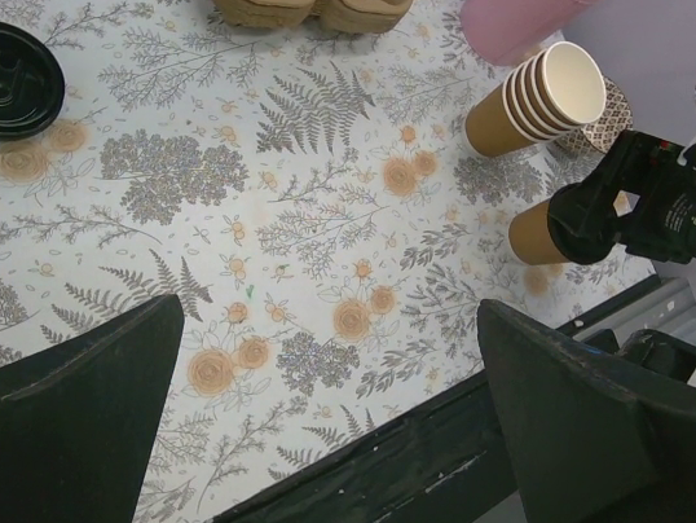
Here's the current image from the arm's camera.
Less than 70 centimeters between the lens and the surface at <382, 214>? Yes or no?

yes

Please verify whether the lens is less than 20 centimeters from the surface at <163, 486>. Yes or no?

no

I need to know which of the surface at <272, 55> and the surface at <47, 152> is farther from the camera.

the surface at <272, 55>

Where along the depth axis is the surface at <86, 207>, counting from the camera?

~42.2 centimeters

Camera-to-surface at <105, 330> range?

~11.0 centimeters

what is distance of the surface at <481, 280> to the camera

~59.7 centimeters

